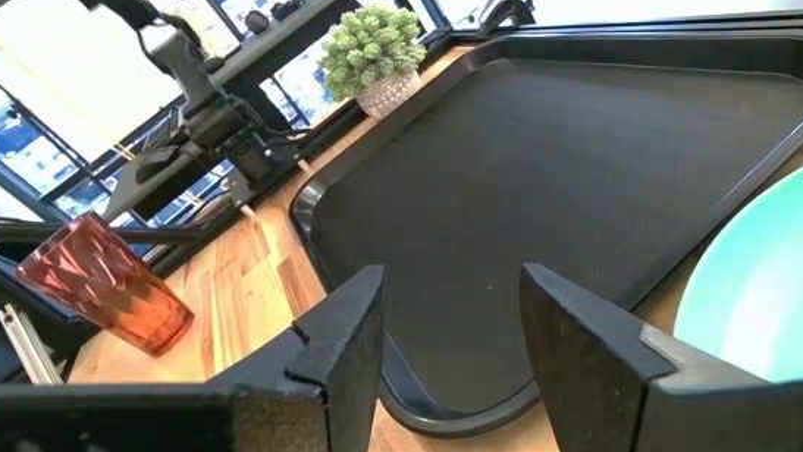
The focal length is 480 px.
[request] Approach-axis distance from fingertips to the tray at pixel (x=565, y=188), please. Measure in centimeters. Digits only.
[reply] 24.3
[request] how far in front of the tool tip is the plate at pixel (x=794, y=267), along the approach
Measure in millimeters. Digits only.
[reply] 92
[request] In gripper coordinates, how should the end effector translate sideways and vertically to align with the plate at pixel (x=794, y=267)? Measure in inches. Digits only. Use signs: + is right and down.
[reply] 6.3, 1.8
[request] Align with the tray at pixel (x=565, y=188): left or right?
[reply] right
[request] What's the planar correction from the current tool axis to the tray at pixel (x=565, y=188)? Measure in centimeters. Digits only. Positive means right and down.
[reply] 10.4, 6.1
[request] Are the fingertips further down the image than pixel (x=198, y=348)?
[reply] no
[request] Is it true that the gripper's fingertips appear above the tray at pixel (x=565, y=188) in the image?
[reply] no
